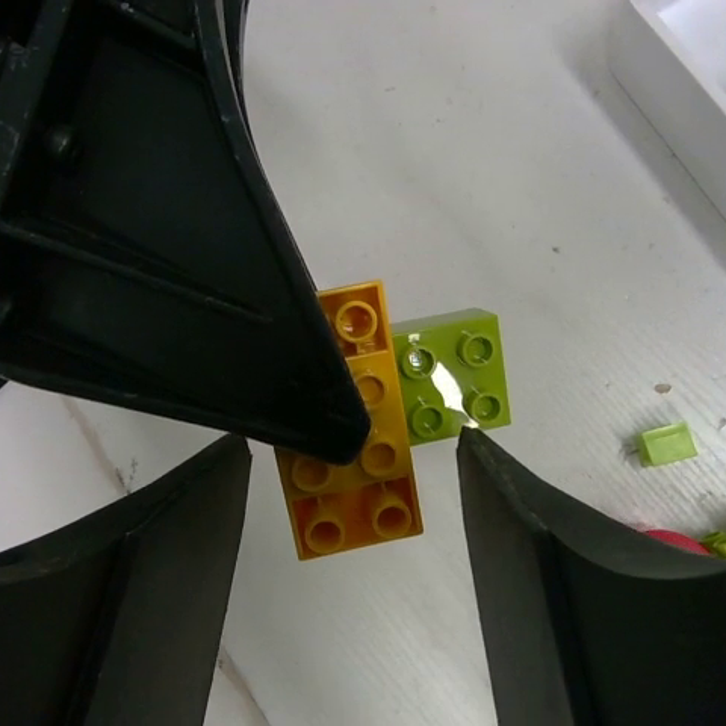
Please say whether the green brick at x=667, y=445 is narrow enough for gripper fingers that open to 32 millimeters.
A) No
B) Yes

B) Yes

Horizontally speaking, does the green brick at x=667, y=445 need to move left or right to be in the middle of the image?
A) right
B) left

B) left

